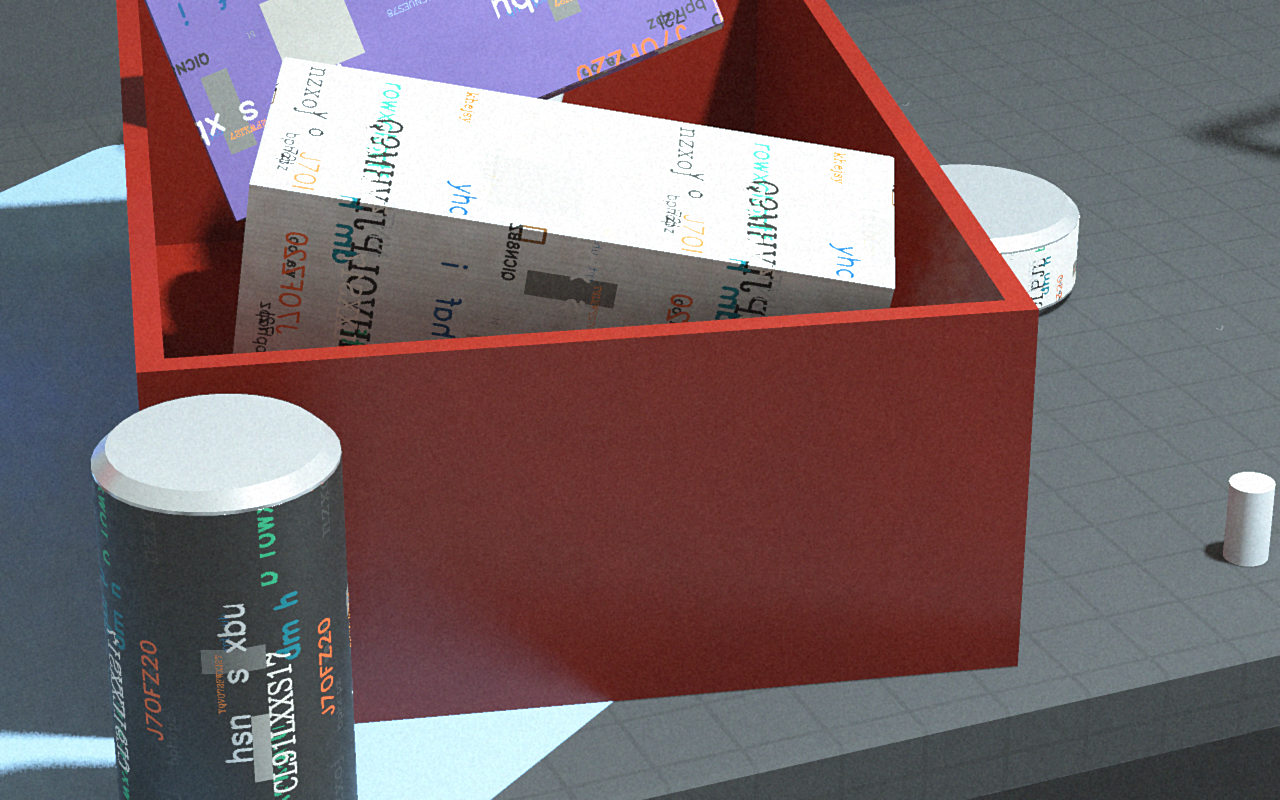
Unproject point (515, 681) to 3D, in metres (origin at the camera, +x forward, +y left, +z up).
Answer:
(0.938, 0.037, -0.084)

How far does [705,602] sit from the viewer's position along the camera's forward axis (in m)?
0.937

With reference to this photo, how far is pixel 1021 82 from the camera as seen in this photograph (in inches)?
56.64

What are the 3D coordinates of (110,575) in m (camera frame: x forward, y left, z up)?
(0.828, 0.140, -0.046)

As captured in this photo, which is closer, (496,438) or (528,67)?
(496,438)

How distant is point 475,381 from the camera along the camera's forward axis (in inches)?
35.17

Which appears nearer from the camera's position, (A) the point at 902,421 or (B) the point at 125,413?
(A) the point at 902,421

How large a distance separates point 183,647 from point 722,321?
0.188 m

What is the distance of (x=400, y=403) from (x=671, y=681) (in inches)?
4.99

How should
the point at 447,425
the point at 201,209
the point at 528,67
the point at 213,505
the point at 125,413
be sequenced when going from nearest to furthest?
the point at 213,505, the point at 447,425, the point at 528,67, the point at 125,413, the point at 201,209

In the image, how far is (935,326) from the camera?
910 mm

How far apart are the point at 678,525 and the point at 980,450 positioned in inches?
3.64

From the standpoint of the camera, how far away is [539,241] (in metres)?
0.918

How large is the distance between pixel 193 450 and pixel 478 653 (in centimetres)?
14.1

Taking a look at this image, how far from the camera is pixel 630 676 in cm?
94.4

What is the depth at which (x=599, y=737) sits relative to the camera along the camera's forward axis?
3.047 feet

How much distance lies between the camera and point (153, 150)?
124.0 centimetres
